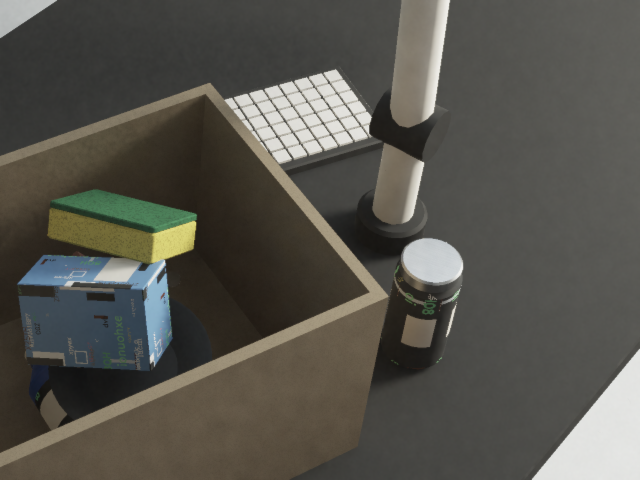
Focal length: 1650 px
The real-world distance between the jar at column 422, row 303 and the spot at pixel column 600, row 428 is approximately 130cm.
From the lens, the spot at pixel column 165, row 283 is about 143cm away.
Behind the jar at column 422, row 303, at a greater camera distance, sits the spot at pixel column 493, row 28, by 45cm.
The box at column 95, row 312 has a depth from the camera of 139cm.
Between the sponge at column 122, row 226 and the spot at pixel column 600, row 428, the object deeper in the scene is the spot at pixel column 600, row 428.
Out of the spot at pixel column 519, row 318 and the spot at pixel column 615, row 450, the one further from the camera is the spot at pixel column 615, row 450.
